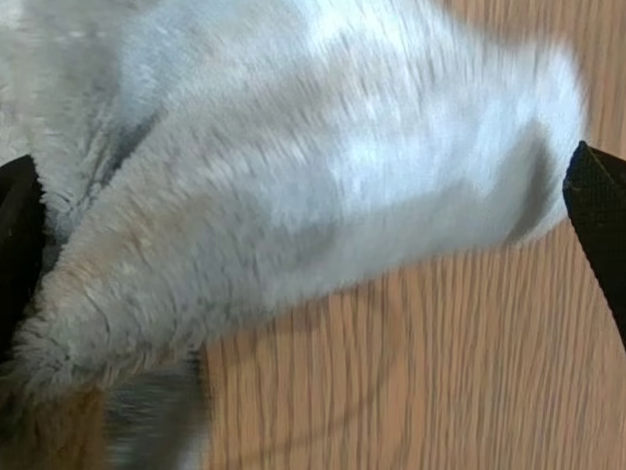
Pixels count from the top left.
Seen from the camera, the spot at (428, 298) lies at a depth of 0.32 metres.
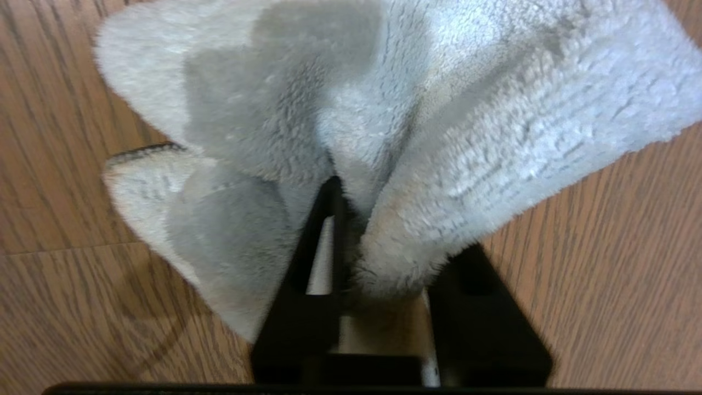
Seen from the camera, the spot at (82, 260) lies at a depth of 0.16 metres.
